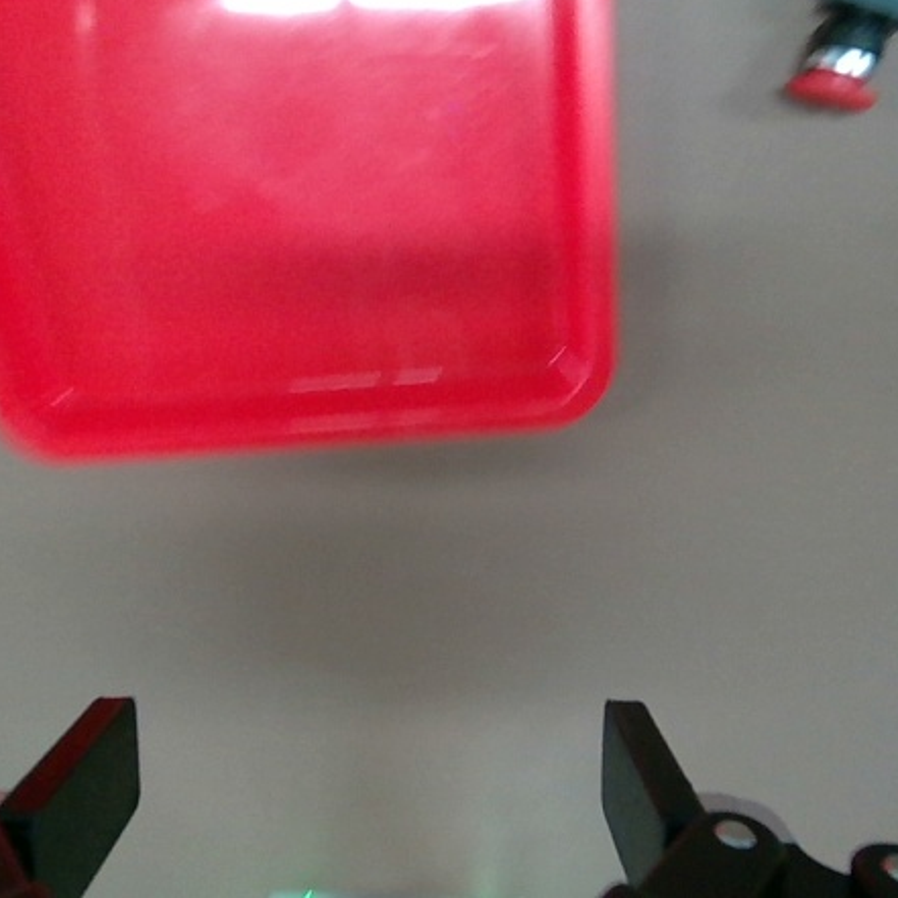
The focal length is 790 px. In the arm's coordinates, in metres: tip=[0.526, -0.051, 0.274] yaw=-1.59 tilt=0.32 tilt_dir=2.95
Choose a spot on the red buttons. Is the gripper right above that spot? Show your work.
Red buttons: pixel (864, 13)
Going straight down, the gripper lands at: (429, 327)
Offset right in the picture ~ 0.194 m
Offset up in the picture ~ 0.145 m
Picture right, in the arm's axes = (cos(yaw), sin(yaw)) = (cos(-1.59), sin(-1.59)) = (-0.019, -1.000)
Picture up, in the arm's axes = (-sin(yaw), cos(yaw)) = (1.000, -0.019)
Move = offset right * picture right + offset up * picture up = 0.194 * (-0.019, -1.000) + 0.145 * (1.000, -0.019) = (0.141, -0.197) m
Goal = tip + move = (0.526, -0.051) + (0.141, -0.197) = (0.667, -0.248) m
Distance to move = sqrt(0.141**2 + (-0.197)**2) = 0.242 m
Lined up (within 0.02 m)? 0.242 >= 0.02, so no
